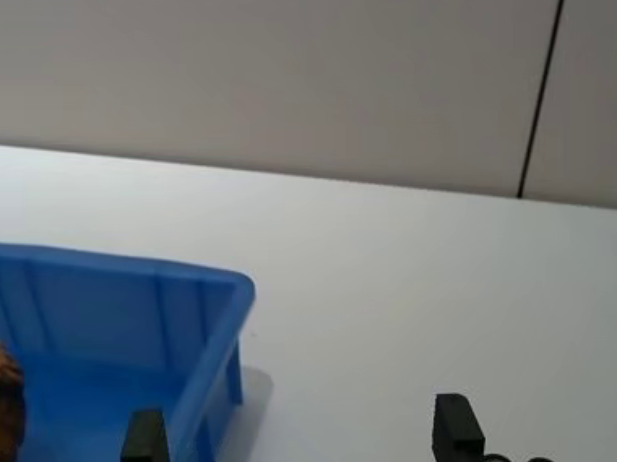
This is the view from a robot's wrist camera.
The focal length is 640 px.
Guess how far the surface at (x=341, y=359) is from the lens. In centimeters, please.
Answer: 37.9 cm or so.
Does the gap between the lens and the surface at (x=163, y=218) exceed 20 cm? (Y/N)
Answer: Y
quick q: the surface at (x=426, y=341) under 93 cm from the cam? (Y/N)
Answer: Y
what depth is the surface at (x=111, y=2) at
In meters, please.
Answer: Around 0.542 m.
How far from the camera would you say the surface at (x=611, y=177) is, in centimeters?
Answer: Estimated at 52.3 cm.
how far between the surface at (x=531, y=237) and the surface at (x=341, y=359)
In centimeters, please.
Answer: Approximately 19.9 cm.
